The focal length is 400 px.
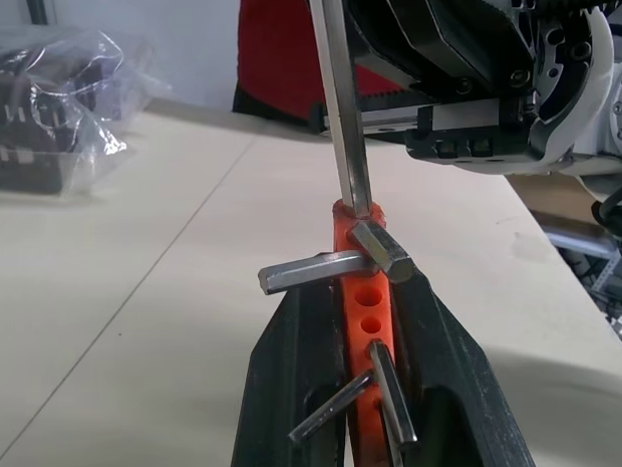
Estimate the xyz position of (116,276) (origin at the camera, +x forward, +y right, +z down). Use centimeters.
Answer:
(29.6, -14.5, 3.2)

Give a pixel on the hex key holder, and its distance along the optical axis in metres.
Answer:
(363, 323), 0.070 metres

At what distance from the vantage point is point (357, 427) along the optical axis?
0.208 ft

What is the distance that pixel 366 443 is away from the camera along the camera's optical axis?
6.3cm

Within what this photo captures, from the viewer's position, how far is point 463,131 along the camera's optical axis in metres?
0.11

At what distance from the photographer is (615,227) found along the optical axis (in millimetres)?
224

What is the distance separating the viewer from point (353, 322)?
6.9cm

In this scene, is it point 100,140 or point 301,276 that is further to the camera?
point 100,140

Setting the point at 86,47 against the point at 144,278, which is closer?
the point at 144,278

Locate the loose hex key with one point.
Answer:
[339, 122]

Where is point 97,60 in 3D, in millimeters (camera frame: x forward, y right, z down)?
(402, -218, -177)

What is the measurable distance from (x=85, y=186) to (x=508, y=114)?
1.284 feet

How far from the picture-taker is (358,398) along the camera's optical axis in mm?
62

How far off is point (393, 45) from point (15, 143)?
366 mm

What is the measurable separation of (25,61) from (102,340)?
12.28 inches

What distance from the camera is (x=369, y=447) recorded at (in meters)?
0.06

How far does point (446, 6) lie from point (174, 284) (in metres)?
0.27

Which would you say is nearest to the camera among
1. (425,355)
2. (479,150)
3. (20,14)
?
(425,355)

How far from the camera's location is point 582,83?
121 millimetres
